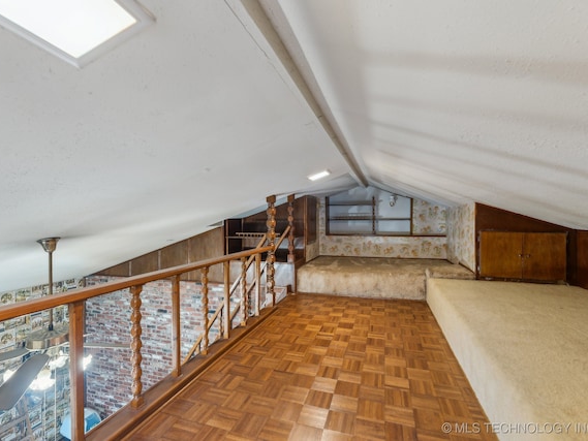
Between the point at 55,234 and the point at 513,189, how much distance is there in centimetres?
377

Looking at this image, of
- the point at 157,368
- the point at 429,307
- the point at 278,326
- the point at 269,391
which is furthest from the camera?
the point at 157,368

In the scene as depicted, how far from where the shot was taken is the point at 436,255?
5674mm

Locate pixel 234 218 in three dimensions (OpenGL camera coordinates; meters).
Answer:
(-1.16, 0.04, -5.60)

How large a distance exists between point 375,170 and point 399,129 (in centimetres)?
196

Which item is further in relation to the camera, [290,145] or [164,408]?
[290,145]

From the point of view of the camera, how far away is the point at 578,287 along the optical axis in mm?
3029

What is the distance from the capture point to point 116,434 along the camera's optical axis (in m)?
1.44

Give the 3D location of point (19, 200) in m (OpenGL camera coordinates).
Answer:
(-1.51, 0.11, -1.60)

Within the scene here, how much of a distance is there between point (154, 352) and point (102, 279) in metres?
1.77

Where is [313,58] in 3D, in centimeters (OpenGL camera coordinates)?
(8, 67, -117)

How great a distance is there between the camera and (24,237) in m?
2.21

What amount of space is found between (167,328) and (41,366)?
299 centimetres

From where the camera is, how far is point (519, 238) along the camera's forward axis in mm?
3402

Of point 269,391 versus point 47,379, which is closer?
point 269,391

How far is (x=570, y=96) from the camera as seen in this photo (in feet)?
2.85

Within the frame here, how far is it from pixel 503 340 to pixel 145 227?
3.46 m

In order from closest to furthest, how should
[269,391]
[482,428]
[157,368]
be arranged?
1. [482,428]
2. [269,391]
3. [157,368]

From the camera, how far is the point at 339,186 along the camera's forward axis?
4955 mm

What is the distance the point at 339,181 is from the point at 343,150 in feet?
5.45

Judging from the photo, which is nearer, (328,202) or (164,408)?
(164,408)

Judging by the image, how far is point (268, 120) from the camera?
1670 millimetres

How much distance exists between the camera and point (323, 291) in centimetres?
436
